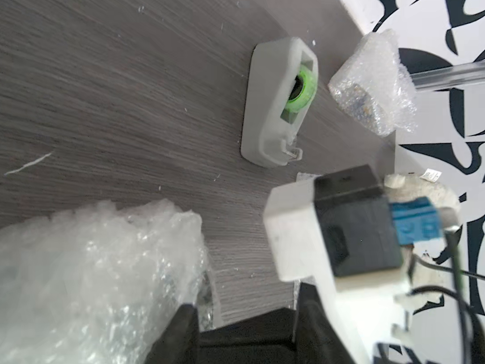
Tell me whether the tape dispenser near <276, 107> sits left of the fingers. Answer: no
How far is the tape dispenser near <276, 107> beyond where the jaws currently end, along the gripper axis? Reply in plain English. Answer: Looking down the gripper's axis, the fingertips are behind the tape dispenser near <276, 107> by 20.8cm.
